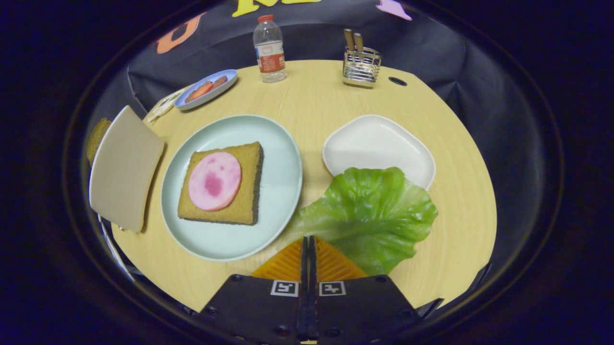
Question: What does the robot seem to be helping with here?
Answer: Making a sandwich

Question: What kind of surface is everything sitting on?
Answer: The things are on a light wood-coloured table with rounded edges.

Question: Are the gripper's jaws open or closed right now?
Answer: The gripper looks closed.

Question: what depth is the ham at (214,181) at
Tell me briefly.
Answer: Looks like 144 millimeters.

Question: how far is the lettuce leaf at (370,215) from the ham at (214,181) in real life
Tell me briefly.
Answer: Close to 169 millimeters.

Question: What depth would a depth sensor at the camera report for pixel (284,274)? Tell me briefly.
Answer: About 78 millimeters from the camera.

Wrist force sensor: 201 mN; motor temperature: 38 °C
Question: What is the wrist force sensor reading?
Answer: The wrist force sensor reads 201 mN.

Question: how far is pixel (321,268) from the white tray at (379,143) in real life
Tell me briefly.
Answer: That's roughly 189 millimeters.

